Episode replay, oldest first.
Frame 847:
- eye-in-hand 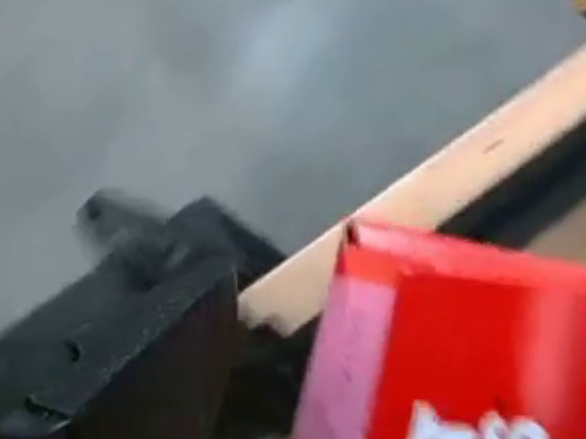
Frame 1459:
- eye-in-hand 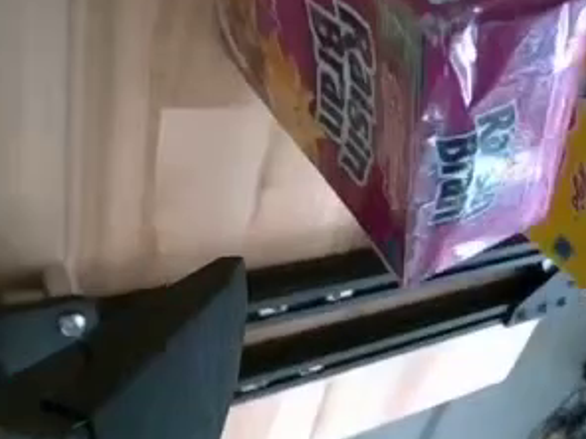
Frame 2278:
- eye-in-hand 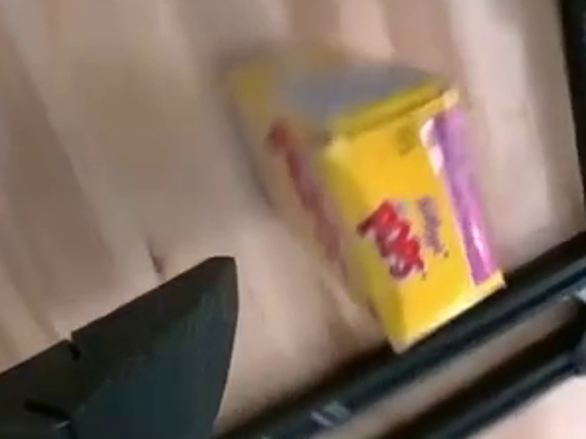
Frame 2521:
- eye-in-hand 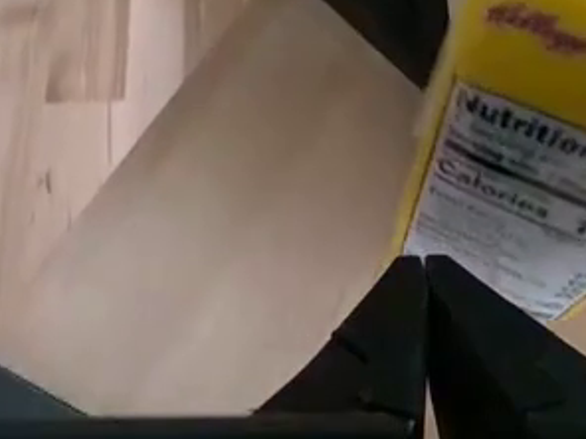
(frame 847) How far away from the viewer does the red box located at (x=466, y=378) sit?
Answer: 9.4 cm.
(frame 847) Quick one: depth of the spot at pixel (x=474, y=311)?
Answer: 9.5 cm.
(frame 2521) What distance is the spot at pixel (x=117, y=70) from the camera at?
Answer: 38.3 cm.
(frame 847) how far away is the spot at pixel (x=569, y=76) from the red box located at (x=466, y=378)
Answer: 15.8 cm.
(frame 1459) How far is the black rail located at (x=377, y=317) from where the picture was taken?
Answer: 36.7 cm.
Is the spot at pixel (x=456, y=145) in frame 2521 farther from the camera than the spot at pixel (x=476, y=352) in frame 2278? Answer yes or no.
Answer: No.
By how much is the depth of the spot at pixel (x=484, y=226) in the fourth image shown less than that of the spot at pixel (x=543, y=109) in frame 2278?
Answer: 21.0 cm.
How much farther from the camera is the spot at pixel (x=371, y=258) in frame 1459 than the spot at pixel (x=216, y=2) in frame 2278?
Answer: 7.8 cm.
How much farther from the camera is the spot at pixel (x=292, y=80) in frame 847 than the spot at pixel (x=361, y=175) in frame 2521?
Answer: 100.3 cm.
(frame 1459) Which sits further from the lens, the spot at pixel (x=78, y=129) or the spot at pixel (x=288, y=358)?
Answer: The spot at pixel (x=288, y=358).
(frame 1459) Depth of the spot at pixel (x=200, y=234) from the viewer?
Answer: 28.2 cm.
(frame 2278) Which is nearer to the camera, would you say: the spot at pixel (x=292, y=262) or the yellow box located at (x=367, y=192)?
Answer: The yellow box located at (x=367, y=192).
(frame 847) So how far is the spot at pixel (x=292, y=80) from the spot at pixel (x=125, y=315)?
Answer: 113.8 cm.
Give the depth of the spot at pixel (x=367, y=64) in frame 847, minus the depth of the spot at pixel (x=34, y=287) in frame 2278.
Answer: 88.6 cm.
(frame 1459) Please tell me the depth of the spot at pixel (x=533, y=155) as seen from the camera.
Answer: 13.3 cm.
